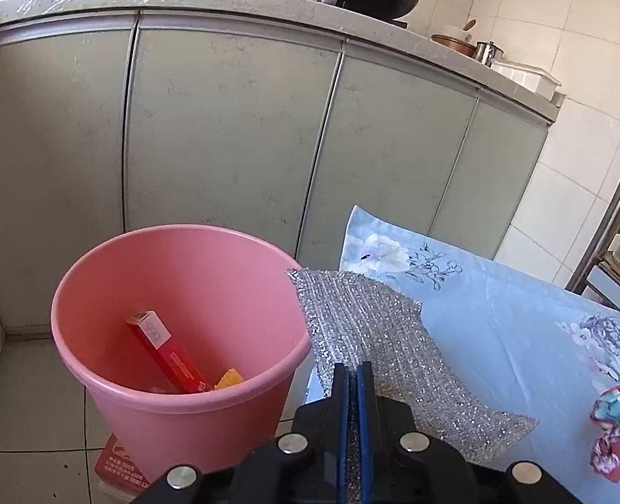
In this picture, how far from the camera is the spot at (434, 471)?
0.062 m
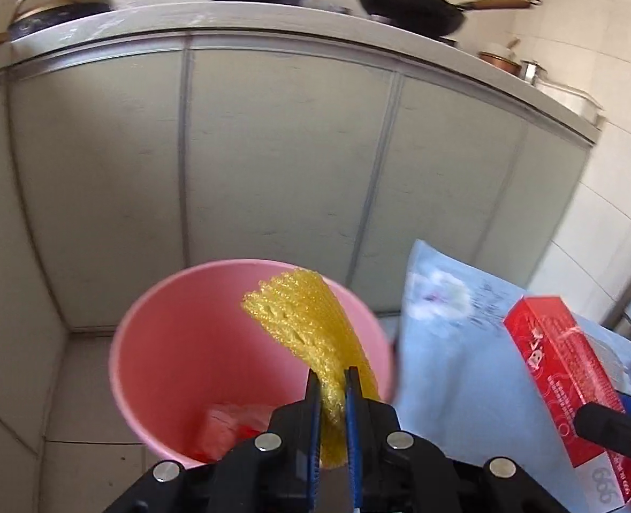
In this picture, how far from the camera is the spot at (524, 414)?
0.224 m
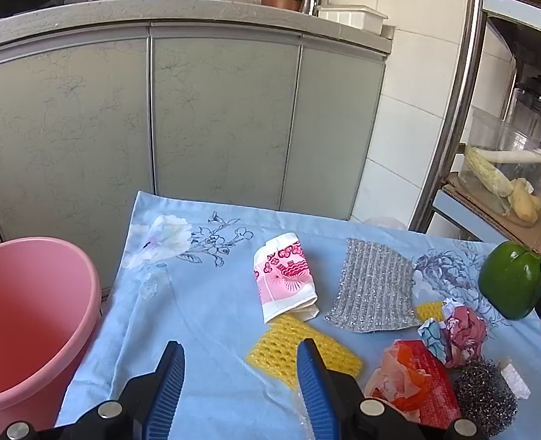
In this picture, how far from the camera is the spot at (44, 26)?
0.409 m
